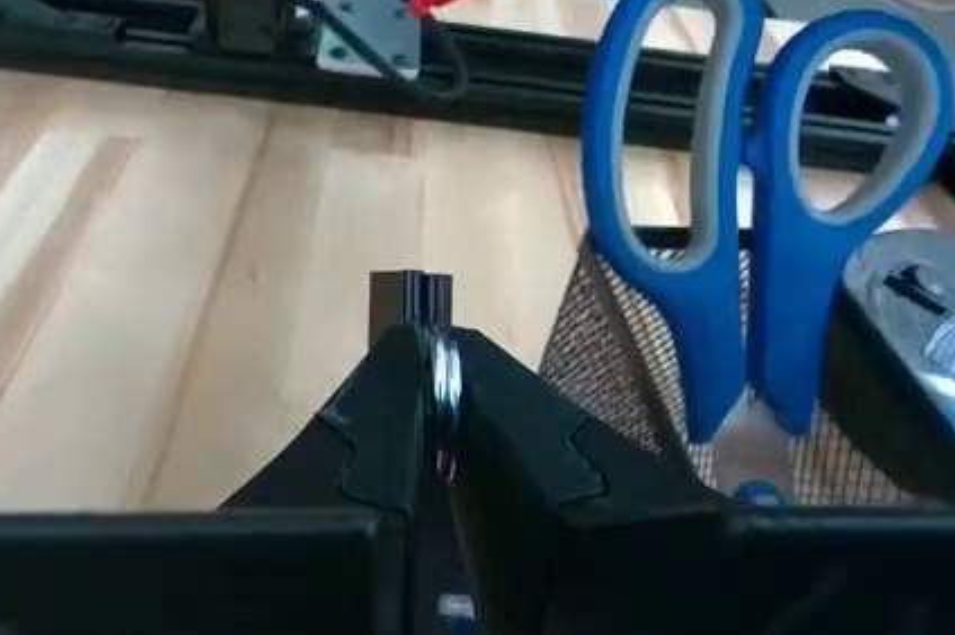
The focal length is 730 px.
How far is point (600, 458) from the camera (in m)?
0.067
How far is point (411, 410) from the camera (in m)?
0.077
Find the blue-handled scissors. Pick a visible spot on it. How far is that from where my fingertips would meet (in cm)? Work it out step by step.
Where the fingertips would meet: pixel (445, 362), depth ≈ 10.9 cm
Blue-handled scissors: pixel (807, 239), depth ≈ 14.9 cm
Forward = object depth - fingertip depth = 14.9 - 10.9 = 4.0 cm
Right of the fingertips ≈ 7.8 cm
Down from the fingertips ≈ -1.8 cm
Distance = √(forward² + right² + down²) = √(4.0² + 7.8² + (-1.8)²) = 8.9 cm
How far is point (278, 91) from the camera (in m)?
0.365
